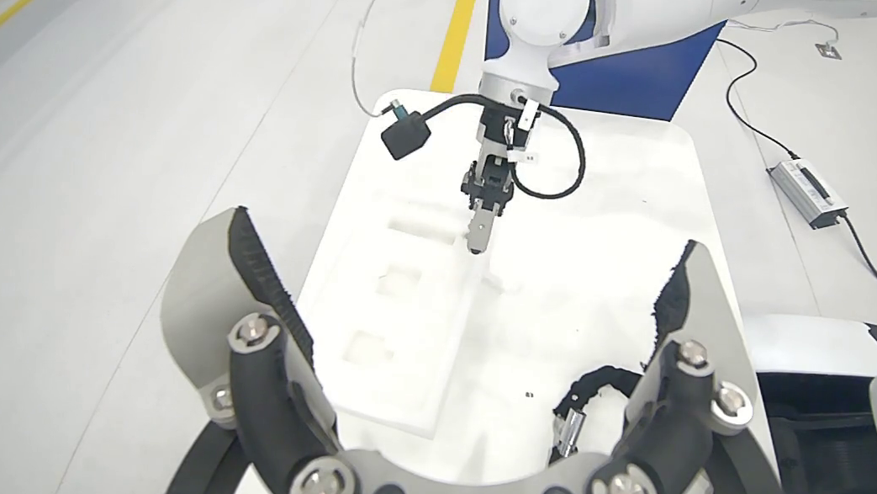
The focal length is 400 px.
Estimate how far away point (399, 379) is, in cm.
43.8
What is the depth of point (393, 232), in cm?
55.4
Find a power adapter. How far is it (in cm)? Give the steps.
Pixel: (819, 204)
Endpoints: (783, 160), (834, 223)
Apparent size = sqrt((834 - 783)^2 + (223 - 160)^2) = 81 px
Physical size ≈ 28.5 cm
Distance from the camera = focal length * physical size / apparent size = 400 * 28.5 / 81 = 140.7 cm
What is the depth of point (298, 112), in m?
1.59
